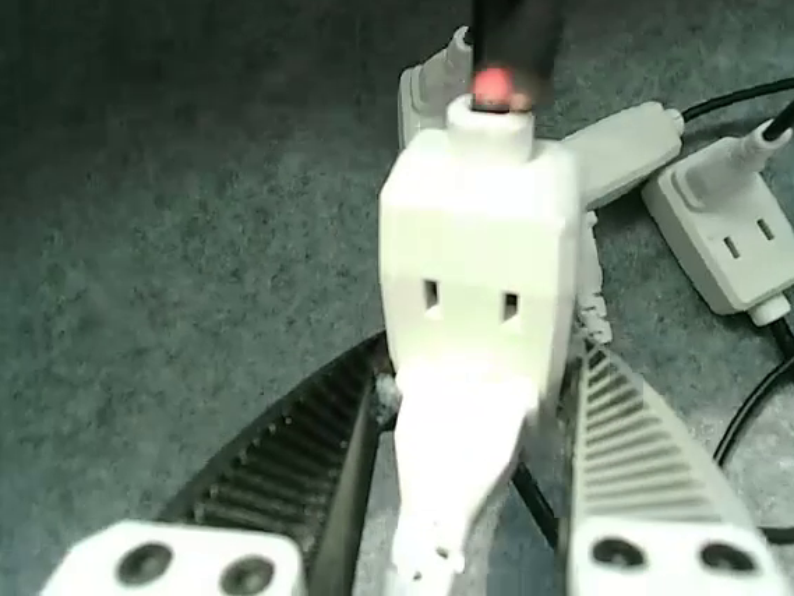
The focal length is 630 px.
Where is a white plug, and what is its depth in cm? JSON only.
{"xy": [719, 218], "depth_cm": 19.3}
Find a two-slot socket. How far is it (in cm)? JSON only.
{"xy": [431, 288], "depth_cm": 11.2}
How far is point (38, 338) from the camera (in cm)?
20.9
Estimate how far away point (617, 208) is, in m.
0.215
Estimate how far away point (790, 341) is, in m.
0.197
